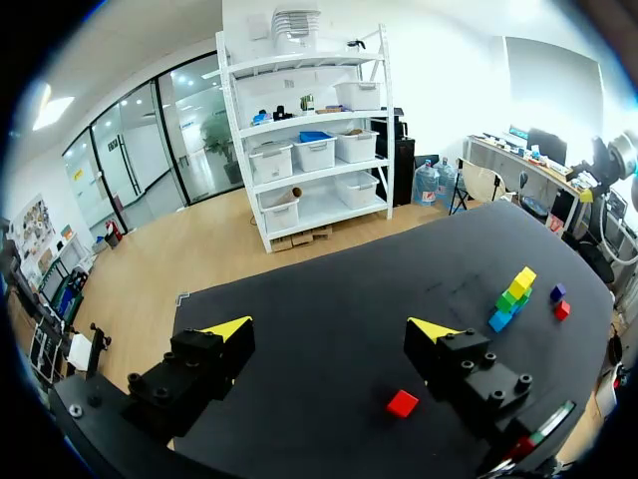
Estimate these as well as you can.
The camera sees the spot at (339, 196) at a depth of 1872mm.
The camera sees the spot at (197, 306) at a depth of 375mm.
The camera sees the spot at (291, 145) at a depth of 1308mm.
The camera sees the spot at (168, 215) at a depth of 2541mm.
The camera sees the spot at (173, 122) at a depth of 1907mm.
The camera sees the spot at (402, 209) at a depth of 2003mm.
